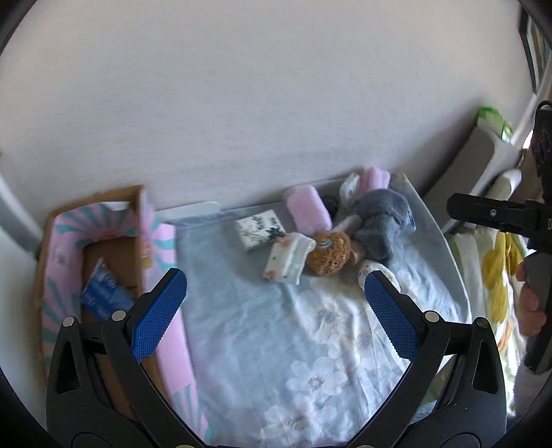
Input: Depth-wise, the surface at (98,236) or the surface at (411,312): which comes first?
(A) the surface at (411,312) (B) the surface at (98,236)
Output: (A) the surface at (411,312)
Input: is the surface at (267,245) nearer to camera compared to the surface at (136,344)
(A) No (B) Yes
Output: (A) No
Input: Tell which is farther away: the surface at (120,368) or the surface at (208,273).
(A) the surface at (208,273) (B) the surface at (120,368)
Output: (A) the surface at (208,273)
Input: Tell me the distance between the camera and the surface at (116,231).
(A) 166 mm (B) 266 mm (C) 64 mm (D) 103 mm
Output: (B) 266 mm
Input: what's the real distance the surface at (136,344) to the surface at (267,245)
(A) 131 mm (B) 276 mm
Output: (B) 276 mm
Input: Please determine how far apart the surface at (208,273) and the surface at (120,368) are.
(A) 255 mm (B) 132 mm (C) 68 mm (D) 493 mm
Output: (A) 255 mm
